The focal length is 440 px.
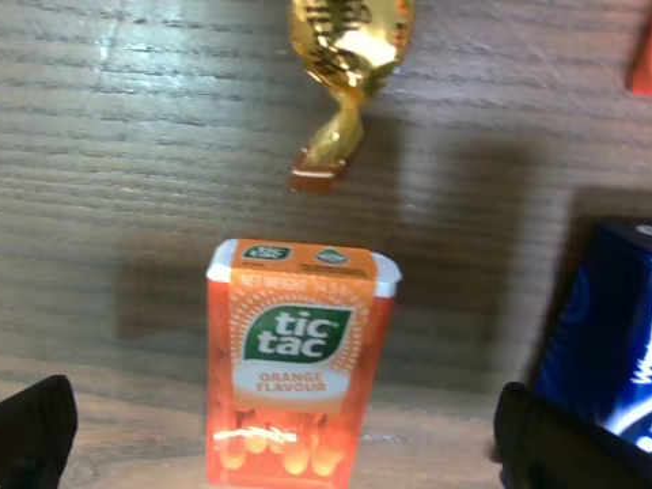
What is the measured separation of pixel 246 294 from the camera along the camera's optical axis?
8.2 cm

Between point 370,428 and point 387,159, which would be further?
point 370,428

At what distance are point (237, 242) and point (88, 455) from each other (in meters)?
0.080

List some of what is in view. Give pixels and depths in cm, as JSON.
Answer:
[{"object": "orange candy box", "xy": [300, 361], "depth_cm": 8.9}, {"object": "blue pack", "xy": [645, 340], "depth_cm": 8.9}, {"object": "gold-wrapped candy", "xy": [347, 41], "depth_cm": 7.4}]

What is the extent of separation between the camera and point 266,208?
9.4 centimetres

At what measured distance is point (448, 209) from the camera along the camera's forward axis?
9.8 centimetres

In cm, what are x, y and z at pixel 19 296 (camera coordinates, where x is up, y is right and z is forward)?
(-1.2, -7.3, 9.7)

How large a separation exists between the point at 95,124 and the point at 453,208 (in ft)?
0.251

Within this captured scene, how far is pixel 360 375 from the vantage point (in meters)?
0.093

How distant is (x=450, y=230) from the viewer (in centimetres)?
10.0

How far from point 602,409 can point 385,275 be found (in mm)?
53

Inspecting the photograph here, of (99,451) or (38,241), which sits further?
(99,451)

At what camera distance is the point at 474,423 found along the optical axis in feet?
0.403

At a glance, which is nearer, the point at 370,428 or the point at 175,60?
the point at 175,60

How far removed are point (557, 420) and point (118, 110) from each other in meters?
0.099

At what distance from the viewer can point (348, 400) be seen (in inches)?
3.75

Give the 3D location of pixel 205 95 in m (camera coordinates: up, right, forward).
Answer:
(0.029, -0.024, 0.084)

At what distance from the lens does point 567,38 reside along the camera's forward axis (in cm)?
8.7
